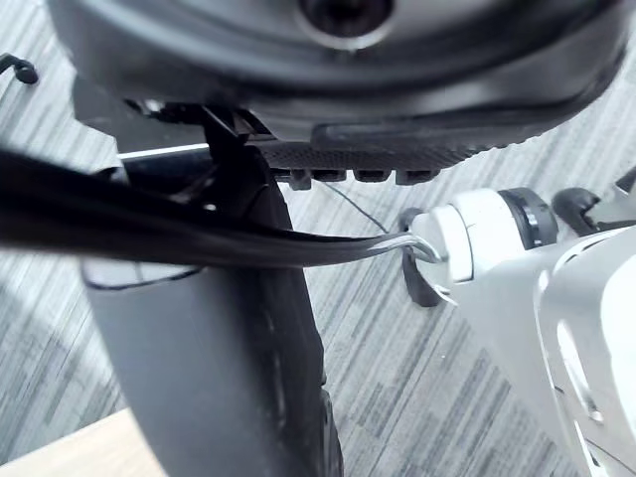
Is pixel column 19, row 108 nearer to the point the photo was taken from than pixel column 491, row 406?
no
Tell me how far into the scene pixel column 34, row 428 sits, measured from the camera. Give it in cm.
From the lens, pixel column 34, row 428 is about 78.4 centimetres away.
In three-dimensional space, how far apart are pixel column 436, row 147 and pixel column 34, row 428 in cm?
The distance from pixel column 436, row 147 to pixel column 34, row 428 is 119.4 centimetres.
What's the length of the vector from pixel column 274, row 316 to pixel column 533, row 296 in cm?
The straight-line distance between pixel column 274, row 316 and pixel column 533, row 296 is 17.4 centimetres.
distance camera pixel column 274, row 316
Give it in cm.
The distance from the camera to pixel column 274, row 316 is 6.2 centimetres.
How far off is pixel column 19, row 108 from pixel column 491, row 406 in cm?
Pixel column 491, row 406 and pixel column 19, row 108 are 145.2 centimetres apart.
